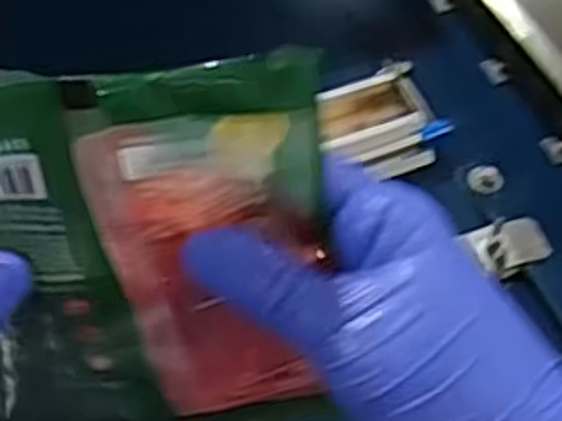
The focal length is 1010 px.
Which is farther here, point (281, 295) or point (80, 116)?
point (281, 295)

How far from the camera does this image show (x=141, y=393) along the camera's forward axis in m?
0.30

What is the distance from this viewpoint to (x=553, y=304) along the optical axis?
0.53 m

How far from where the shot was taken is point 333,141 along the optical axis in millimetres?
558

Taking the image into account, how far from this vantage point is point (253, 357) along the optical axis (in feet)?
1.00

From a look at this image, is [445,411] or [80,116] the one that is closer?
[80,116]

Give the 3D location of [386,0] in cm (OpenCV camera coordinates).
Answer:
(7.0, -13.9, 67.0)

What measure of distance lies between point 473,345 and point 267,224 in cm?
6.5

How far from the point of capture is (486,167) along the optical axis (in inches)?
22.68

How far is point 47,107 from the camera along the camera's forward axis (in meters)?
0.25

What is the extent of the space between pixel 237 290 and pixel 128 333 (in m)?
0.04

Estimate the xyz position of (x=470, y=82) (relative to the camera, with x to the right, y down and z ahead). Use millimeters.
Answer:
(114, -78, 620)

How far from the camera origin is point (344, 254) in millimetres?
290

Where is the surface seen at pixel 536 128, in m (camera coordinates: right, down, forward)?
(0.149, -0.048, 0.604)

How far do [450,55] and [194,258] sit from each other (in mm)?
387

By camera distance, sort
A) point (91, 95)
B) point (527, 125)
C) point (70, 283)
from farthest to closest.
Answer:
1. point (527, 125)
2. point (70, 283)
3. point (91, 95)

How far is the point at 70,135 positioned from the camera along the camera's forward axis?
0.25 metres

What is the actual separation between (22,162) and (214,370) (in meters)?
0.08

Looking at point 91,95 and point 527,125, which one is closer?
point 91,95

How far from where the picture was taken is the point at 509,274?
0.54 metres

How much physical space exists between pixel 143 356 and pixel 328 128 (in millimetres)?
287

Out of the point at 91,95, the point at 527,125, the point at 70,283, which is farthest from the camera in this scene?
the point at 527,125

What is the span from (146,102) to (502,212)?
35.3 centimetres
